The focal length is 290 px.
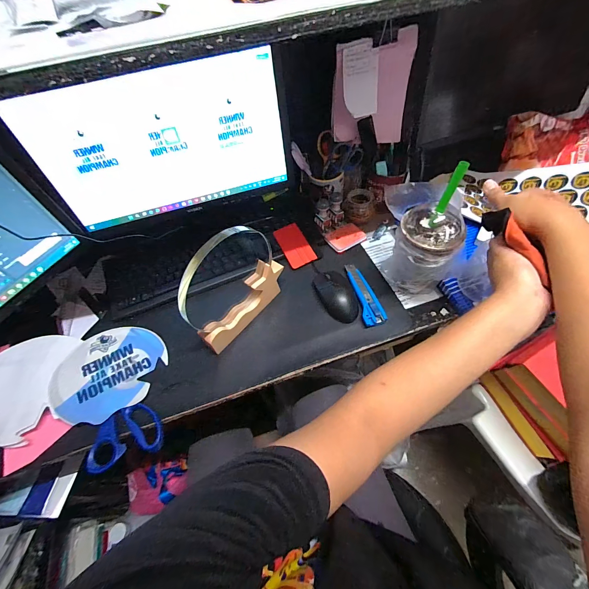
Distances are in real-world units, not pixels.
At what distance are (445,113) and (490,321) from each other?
0.73 m

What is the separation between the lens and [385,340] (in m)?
0.50

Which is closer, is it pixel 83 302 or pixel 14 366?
pixel 14 366

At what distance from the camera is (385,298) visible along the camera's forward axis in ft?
1.80

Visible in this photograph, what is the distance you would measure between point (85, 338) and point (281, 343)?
0.37 meters

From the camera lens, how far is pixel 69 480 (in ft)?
1.83

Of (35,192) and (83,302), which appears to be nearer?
(35,192)

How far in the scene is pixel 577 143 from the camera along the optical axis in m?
0.60

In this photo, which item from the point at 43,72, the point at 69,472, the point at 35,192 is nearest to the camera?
the point at 43,72

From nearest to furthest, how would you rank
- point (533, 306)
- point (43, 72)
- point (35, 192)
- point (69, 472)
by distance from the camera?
point (43, 72) → point (533, 306) → point (35, 192) → point (69, 472)

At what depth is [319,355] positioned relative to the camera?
1.643 ft

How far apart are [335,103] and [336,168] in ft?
0.40

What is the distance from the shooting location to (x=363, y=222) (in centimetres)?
65.8

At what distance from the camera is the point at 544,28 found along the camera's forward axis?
692mm

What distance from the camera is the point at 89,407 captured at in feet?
1.52

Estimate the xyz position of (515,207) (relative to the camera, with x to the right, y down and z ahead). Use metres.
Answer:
(0.276, -0.109, 0.361)

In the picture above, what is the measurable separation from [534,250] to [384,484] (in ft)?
1.62

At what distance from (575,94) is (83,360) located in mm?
1231

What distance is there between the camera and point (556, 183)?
1.911ft

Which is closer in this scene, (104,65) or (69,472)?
(104,65)

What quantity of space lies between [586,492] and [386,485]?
1.339ft

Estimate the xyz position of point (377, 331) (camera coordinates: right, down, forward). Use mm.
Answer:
(147, 65, 512)

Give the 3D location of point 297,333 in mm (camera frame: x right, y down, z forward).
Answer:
(5, 70, 522)
